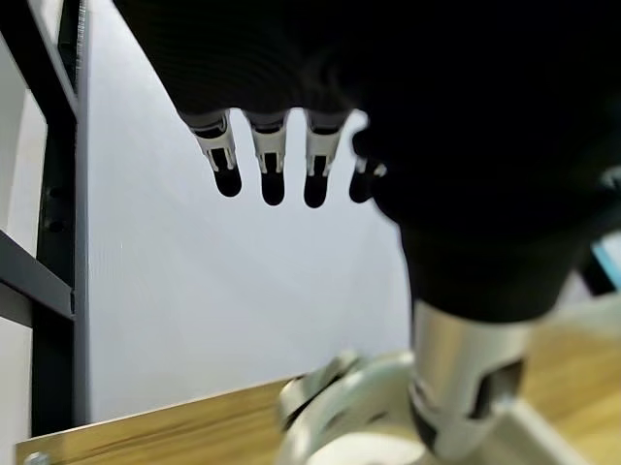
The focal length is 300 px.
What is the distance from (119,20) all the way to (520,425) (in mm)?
510

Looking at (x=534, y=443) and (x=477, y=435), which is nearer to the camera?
(x=477, y=435)

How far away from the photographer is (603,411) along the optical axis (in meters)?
0.186

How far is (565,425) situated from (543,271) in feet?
0.582

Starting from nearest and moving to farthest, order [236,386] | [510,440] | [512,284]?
[512,284] < [510,440] < [236,386]

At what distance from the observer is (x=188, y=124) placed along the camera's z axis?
102 mm

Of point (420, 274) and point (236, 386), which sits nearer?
point (420, 274)

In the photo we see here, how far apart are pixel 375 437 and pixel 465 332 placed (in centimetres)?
9.1

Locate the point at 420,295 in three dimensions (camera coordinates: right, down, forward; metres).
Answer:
(0.026, 0.011, 0.078)

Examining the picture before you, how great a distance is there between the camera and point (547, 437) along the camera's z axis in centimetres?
14.4

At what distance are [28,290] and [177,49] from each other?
152mm

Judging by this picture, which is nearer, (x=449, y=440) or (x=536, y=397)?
(x=449, y=440)

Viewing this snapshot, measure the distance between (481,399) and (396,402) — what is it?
84 mm

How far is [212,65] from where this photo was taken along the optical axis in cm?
6.1

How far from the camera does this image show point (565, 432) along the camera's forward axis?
0.173 m

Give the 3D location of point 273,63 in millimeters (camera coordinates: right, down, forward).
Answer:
(-9, -36, 58)

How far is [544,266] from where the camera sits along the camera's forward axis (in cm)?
6.2

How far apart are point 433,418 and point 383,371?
0.232 feet

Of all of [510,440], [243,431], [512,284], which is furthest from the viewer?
[243,431]

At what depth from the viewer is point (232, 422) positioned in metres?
0.168

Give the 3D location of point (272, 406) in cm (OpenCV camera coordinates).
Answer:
(-2.7, 9.0, 17.5)

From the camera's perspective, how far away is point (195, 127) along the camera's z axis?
10.6 centimetres

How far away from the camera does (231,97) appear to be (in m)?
0.069
